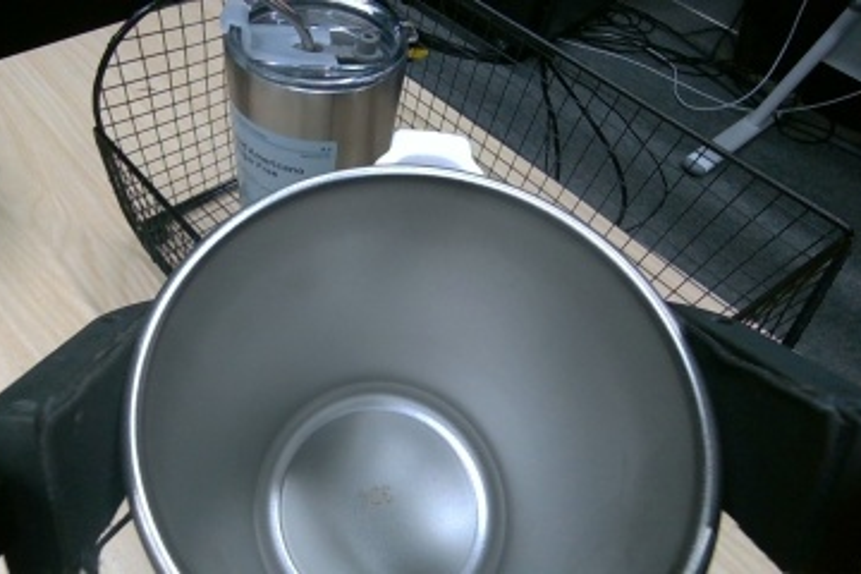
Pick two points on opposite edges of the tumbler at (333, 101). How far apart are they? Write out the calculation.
True span ≈ 7.9 cm
Opposite edges: (230, 101), (398, 101)
Apparent span = 398 − 230 = 168 px
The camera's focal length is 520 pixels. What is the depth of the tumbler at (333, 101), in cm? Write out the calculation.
Depth = focal length × true span / apparent span = 520 × 7.9 / 168 = 24.5 cm
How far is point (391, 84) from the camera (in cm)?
23.9
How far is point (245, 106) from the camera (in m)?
0.242
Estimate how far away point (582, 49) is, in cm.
180.5
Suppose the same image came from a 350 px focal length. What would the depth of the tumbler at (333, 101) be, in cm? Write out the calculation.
Depth = focal length × true span / apparent span = 350 × 7.9 / 168 = 16.5 cm
